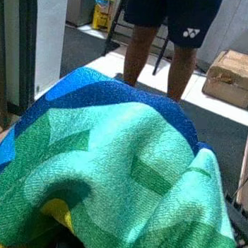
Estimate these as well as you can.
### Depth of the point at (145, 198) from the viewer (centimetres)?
Roughly 6.9 cm.

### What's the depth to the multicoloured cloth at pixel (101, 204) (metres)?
Roughly 0.062 m.

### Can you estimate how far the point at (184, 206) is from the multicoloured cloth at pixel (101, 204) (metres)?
Roughly 0.019 m.

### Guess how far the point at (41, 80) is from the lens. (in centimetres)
Roughly 126.8 cm.

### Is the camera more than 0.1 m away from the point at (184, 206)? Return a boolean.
False

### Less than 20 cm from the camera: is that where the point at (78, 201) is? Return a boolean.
True

